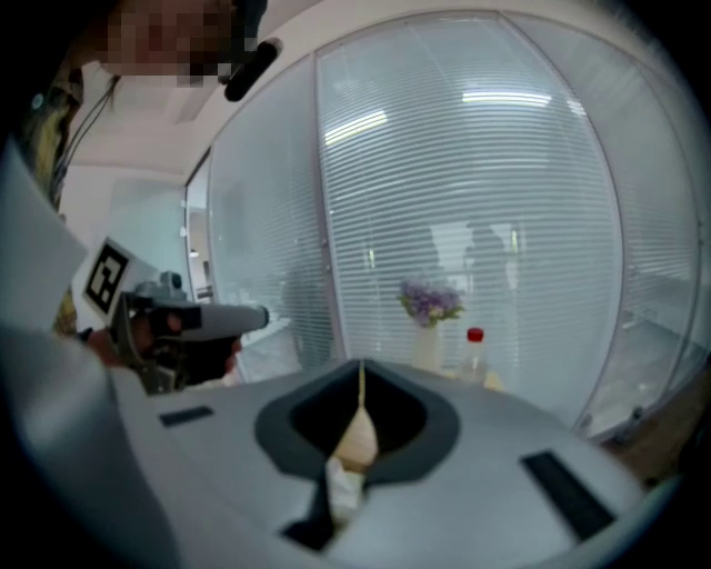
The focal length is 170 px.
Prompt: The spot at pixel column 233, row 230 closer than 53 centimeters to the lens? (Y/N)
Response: N

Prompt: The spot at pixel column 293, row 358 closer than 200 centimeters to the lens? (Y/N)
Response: Y

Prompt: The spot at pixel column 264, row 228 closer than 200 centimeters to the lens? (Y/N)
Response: Y

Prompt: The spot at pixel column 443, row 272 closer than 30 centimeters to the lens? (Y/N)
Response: N

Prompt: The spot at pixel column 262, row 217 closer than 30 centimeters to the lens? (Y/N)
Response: N

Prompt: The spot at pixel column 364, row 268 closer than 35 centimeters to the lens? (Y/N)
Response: N

